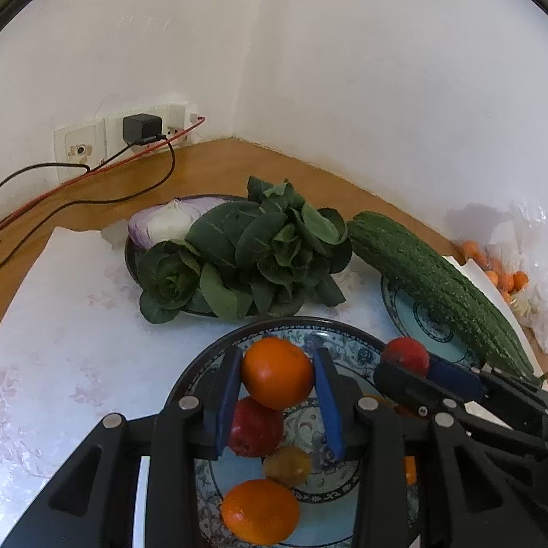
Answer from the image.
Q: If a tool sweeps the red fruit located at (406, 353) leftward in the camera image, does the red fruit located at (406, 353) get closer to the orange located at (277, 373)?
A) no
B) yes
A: B)
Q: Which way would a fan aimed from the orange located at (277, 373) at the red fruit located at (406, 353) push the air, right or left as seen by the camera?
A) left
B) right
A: B)
